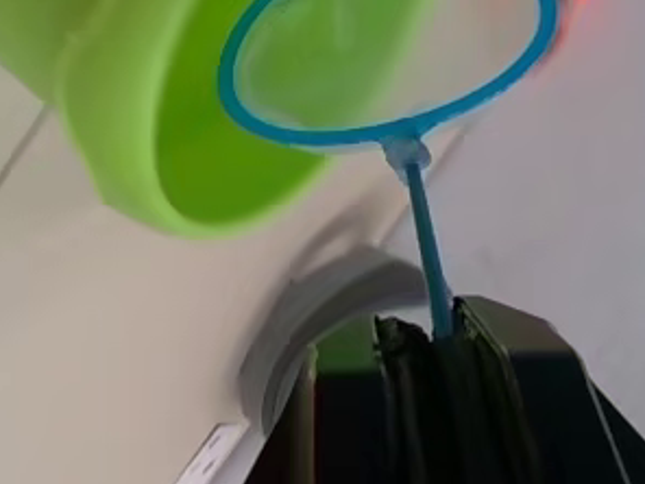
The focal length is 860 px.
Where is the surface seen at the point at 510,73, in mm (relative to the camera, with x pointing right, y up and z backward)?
(40, 36, -182)

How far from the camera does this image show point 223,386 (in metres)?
0.545

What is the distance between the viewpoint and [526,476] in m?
0.063

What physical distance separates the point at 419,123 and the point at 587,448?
0.384 feet

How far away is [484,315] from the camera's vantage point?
8.5 centimetres

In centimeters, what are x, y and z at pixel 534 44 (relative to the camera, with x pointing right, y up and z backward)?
(4.5, 4.2, -18.2)

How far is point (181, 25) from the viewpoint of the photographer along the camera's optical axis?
0.180 meters

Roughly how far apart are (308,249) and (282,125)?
0.345 m

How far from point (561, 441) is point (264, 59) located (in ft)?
0.415

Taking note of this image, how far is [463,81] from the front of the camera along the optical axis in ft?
0.620

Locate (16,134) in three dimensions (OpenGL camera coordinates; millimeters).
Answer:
(-100, 35, -285)

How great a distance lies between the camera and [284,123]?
6.94 inches

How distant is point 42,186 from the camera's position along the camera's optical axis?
1.021 feet

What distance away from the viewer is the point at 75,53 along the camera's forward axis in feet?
0.597

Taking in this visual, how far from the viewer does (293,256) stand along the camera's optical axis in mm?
510
